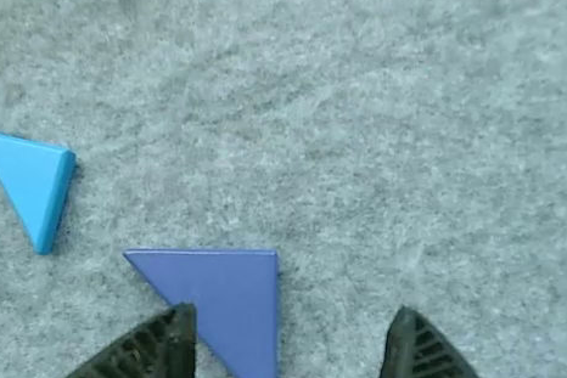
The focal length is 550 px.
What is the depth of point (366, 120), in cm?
17.4
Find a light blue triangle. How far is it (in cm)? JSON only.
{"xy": [32, 170], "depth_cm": 17.4}
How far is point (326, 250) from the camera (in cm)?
16.9
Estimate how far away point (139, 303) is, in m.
0.17
